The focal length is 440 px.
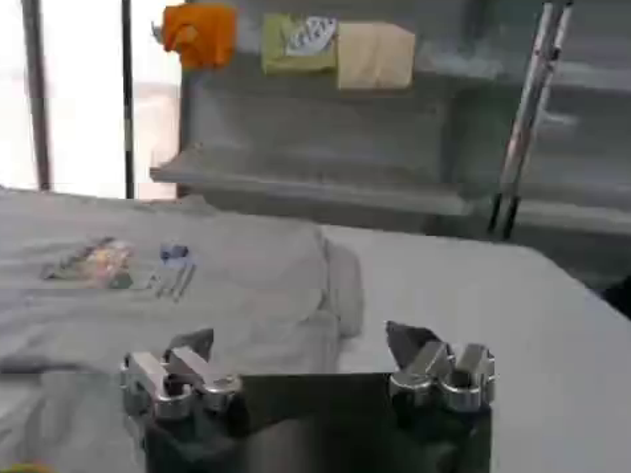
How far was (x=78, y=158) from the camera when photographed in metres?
1.820

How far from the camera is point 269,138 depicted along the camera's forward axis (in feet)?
5.083

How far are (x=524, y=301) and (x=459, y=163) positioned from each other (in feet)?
3.398

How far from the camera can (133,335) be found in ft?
1.144

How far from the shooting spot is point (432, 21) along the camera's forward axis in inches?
57.06

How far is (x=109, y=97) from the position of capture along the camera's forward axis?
1727 mm

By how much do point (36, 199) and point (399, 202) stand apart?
34.39 inches

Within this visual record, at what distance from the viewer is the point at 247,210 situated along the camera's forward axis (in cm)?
159.6

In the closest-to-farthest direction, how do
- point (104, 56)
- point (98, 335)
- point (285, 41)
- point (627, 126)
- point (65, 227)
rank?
point (98, 335), point (65, 227), point (285, 41), point (627, 126), point (104, 56)

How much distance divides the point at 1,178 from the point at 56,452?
212.6 centimetres

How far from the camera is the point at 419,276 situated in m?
0.546

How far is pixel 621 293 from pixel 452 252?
1.145m

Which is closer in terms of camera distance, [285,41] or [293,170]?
[285,41]

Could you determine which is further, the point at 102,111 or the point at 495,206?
the point at 102,111

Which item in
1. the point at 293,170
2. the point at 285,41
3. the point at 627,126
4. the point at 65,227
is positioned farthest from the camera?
the point at 627,126

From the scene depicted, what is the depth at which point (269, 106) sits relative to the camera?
1515mm

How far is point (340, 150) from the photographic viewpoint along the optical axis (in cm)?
156.0

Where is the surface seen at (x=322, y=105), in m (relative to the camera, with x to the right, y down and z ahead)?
(0.023, -0.447, 1.511)

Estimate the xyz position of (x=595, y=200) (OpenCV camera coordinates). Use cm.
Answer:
(89.5, -11.4, 144.4)

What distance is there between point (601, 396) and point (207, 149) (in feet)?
4.556

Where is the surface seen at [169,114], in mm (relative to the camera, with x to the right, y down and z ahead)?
(-581, -482, 1715)

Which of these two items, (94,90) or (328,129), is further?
(94,90)

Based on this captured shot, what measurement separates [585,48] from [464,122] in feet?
1.539
